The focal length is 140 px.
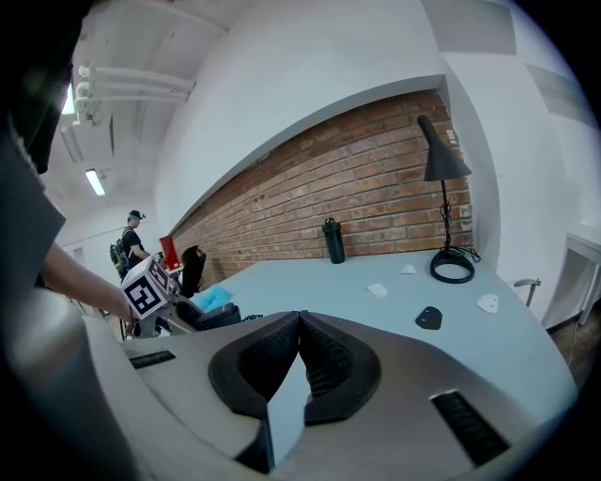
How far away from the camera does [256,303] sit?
464 millimetres

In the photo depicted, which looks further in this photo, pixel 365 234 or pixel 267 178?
pixel 267 178

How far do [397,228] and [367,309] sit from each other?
41.2 centimetres

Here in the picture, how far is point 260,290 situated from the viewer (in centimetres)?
55.8

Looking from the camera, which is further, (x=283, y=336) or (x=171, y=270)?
(x=171, y=270)

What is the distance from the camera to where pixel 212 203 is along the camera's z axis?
125.6 cm

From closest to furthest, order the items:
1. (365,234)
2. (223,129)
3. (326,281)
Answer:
(326,281) → (365,234) → (223,129)

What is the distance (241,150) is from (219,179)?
12.70 inches

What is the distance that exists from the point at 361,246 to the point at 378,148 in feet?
1.468

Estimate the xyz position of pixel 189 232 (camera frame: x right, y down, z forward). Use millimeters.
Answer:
(-1718, -137, 1870)

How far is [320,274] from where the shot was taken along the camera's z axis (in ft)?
1.897

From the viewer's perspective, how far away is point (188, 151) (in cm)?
109.5

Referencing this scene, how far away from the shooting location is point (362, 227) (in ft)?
2.056

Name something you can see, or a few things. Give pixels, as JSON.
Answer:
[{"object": "ceiling tube light", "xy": [96, 182]}]

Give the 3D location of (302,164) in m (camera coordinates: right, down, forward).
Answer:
(0.014, -0.401, 0.691)

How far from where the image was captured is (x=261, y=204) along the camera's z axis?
91.3 cm

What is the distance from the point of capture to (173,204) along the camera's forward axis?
5.599 feet

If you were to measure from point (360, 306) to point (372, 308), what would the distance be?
3.2cm
